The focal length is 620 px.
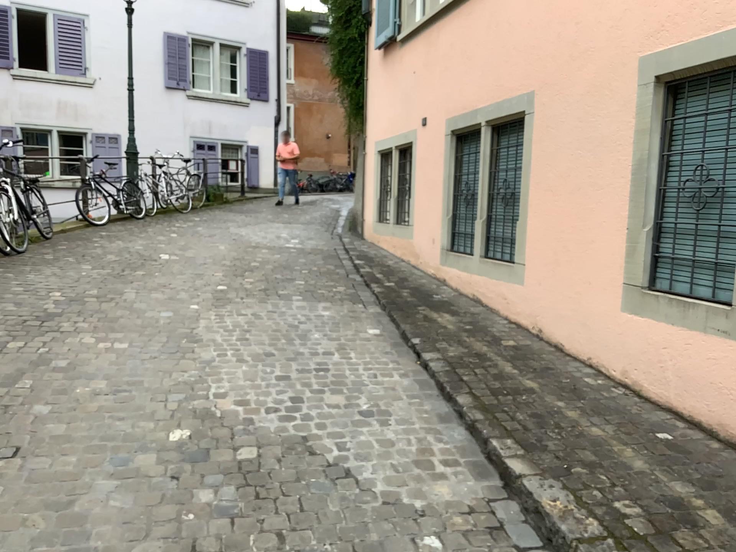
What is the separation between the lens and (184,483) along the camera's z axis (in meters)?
2.45

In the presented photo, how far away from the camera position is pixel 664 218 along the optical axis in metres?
3.29

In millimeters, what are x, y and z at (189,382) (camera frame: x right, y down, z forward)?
(-947, 584, 3402)

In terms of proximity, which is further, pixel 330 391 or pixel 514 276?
pixel 514 276

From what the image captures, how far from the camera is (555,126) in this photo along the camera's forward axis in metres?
4.08

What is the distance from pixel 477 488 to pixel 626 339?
142cm

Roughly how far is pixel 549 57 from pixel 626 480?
2815mm

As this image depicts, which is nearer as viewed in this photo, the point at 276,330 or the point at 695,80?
the point at 695,80

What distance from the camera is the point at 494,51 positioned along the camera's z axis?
4945mm

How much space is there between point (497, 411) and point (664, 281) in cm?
111

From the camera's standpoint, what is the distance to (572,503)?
2.35m

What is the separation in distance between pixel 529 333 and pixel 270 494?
8.57 ft

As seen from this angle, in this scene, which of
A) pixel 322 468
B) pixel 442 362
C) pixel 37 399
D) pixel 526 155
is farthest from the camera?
pixel 526 155

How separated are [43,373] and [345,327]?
81.2 inches

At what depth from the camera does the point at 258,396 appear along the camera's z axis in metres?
3.29

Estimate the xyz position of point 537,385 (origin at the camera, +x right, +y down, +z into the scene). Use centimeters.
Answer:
(99, 61, 348)

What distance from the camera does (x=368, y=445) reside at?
286 centimetres

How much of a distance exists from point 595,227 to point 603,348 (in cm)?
71

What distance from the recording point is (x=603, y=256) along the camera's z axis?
361 centimetres

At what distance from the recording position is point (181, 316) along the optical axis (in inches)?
182

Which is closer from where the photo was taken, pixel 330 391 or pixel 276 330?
pixel 330 391

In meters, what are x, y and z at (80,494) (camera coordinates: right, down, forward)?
(-1.06, 0.82, 2.32)

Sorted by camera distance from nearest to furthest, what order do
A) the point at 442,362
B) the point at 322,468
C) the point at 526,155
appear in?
the point at 322,468
the point at 442,362
the point at 526,155
